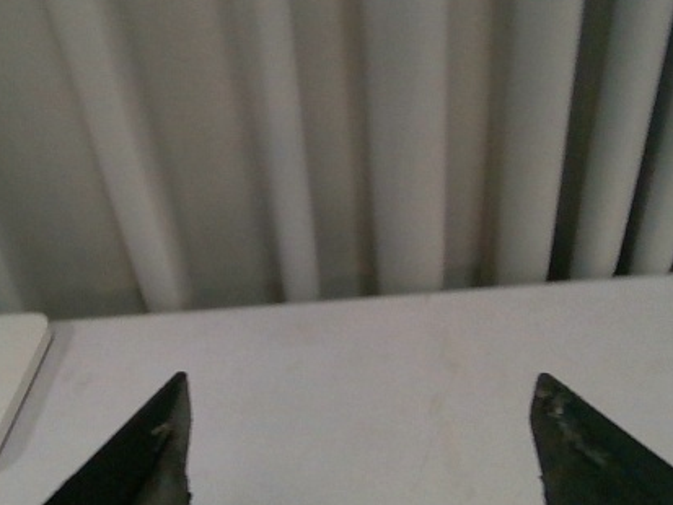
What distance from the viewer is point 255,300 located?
2.114ft

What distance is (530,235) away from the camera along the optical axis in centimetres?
56.8

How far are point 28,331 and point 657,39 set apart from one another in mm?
542

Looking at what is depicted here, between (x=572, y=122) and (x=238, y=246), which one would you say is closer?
(x=572, y=122)

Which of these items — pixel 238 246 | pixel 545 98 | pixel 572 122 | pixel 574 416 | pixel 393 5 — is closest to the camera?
pixel 574 416

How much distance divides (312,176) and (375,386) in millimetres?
181

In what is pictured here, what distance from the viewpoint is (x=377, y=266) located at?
608 millimetres

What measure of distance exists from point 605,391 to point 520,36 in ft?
0.877

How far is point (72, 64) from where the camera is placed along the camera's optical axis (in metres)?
0.477

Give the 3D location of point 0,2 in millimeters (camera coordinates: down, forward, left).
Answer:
(-190, 471, 254)

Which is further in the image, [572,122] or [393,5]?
[572,122]

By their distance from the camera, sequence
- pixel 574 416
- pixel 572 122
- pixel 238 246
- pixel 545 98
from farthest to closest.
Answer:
pixel 238 246 → pixel 572 122 → pixel 545 98 → pixel 574 416

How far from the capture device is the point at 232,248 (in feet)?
1.995

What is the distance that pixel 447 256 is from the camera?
60.0cm

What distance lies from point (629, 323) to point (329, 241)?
25.9 centimetres

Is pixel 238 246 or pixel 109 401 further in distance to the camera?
pixel 238 246

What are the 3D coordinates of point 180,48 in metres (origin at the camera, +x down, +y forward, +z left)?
(-0.159, 0.494, 0.122)

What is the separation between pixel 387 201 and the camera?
0.555 m

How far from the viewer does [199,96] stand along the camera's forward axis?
0.518m

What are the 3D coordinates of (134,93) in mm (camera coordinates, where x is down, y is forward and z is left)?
(-124, 493, 157)

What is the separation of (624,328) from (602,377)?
0.067 meters

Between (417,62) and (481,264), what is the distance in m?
0.223

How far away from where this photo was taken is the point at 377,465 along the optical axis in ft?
1.423
